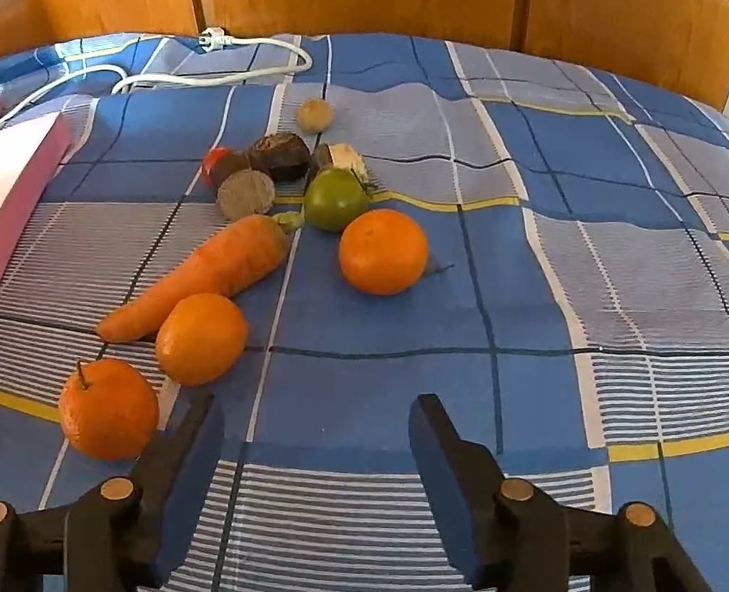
* **the blue checked cloth near (613, 287) range from camera:** 21 cm
* **measured distance the green fruit near (336, 199) to the blue checked cloth near (613, 287):** 16 cm
* **how much farther pixel (118, 38) is than the green fruit near (336, 199):** 21 cm
* **sensor-to-carrot near (203, 276) distance:** 18 cm
* **depth order pixel (90, 526) vs pixel (240, 209) - farther:** Pixel (240, 209)
* **farther target (pixel (519, 515), pixel (549, 205)):** Pixel (549, 205)
* **pixel (572, 60) z-depth:** 47 cm
